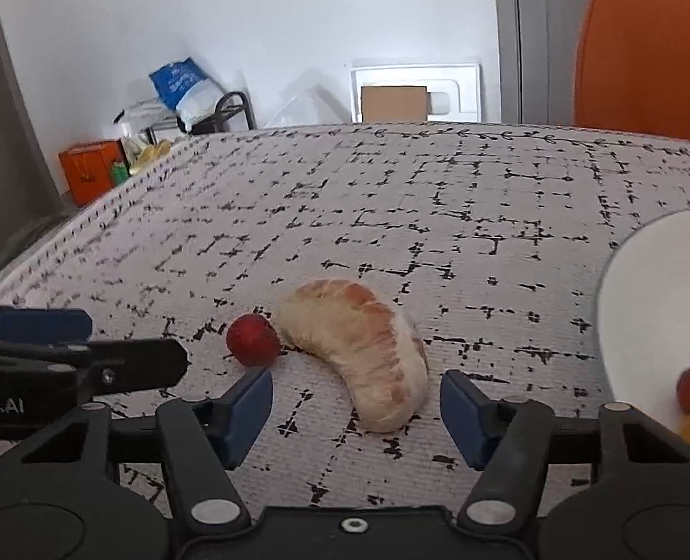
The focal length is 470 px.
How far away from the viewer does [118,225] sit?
35.7 centimetres

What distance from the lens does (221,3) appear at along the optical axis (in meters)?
1.59

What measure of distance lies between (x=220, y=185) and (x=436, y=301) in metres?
0.24

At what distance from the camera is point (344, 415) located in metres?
0.18

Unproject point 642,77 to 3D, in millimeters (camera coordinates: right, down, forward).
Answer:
(391, -264, 485)

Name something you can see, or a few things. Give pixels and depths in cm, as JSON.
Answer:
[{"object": "cloth", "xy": [405, 203], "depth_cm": 30.2}, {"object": "berry", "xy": [252, 339], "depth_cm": 19.8}, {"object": "plate", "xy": [656, 290], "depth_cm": 16.9}]

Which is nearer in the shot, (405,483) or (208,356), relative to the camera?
(405,483)

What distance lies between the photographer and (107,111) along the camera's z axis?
6.791ft

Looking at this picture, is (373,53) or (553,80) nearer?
(553,80)

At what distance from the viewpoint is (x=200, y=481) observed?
0.07 meters

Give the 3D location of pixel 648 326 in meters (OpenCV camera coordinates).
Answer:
(0.120, 0.020, 0.158)

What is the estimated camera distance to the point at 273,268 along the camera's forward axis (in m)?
0.26

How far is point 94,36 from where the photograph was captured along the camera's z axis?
1818mm

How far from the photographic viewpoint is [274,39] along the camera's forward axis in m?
1.63

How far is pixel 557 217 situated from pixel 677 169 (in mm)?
137

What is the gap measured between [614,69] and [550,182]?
33.4 centimetres

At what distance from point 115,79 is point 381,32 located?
1.33 meters

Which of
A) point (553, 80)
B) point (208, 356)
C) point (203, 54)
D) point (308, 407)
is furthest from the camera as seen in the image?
point (203, 54)
